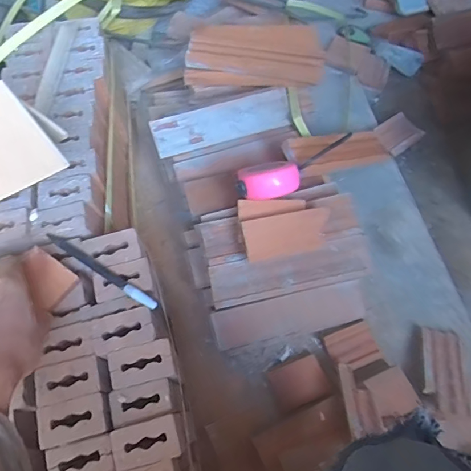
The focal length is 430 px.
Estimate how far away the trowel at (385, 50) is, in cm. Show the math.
Edge pixels: (337, 31), (422, 65)
Actual size across the view ≈ 18.0 cm
Size in pixels = √((422 - 337)² + (65 - 31)²) = 92 px
Distance = focal length × actual size / size in pixels = 430 × 18.0 / 92 = 84.1 cm
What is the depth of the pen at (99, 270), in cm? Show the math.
Edge pixels: (47, 234), (157, 307)
Actual size across the view ≈ 14.5 cm
Size in pixels = √((157 - 47)² + (307 - 234)²) = 132 px
Distance = focal length × actual size / size in pixels = 430 × 14.5 / 132 = 47.2 cm
